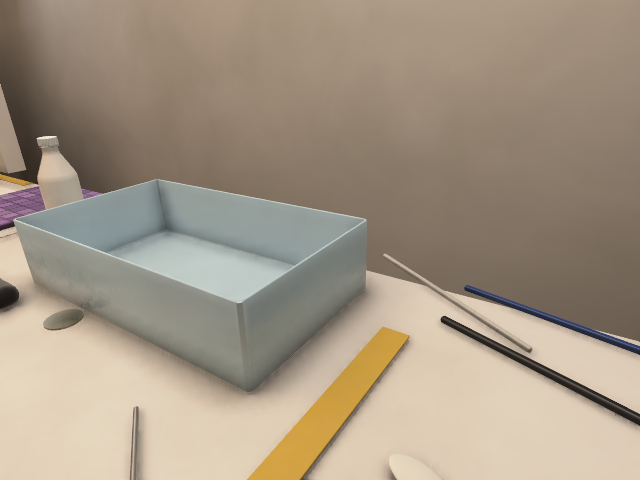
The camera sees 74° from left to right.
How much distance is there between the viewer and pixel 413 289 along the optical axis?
682mm

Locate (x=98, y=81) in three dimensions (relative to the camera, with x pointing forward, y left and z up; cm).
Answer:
(182.9, 95.0, 68.0)

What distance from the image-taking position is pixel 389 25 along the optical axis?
1075 mm

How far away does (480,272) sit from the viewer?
1.167m

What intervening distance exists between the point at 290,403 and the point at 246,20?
3.978ft

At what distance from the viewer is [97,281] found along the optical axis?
23.25 inches

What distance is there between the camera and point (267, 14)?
1259mm

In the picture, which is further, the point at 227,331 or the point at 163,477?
the point at 227,331

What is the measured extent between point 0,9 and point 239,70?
1.561 m

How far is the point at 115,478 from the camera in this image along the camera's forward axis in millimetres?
386

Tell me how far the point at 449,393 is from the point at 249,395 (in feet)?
0.729

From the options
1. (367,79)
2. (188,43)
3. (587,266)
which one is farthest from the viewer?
(188,43)

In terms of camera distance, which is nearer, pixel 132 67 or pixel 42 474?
pixel 42 474

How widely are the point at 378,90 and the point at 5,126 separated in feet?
4.226

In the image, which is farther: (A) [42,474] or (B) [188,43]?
(B) [188,43]

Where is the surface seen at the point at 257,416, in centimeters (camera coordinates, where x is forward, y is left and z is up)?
(44.9, 6.6, -18.6)

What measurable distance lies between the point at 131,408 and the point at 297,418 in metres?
0.183

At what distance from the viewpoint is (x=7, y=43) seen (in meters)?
2.140

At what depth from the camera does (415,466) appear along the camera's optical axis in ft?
1.230

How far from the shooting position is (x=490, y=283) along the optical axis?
116.2cm

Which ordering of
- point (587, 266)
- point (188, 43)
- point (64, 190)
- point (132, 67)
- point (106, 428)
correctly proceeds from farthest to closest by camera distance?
point (132, 67) > point (188, 43) > point (587, 266) > point (64, 190) > point (106, 428)

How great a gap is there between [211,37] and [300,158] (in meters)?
0.502

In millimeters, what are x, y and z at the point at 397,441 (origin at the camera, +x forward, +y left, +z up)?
(415, -75, -196)
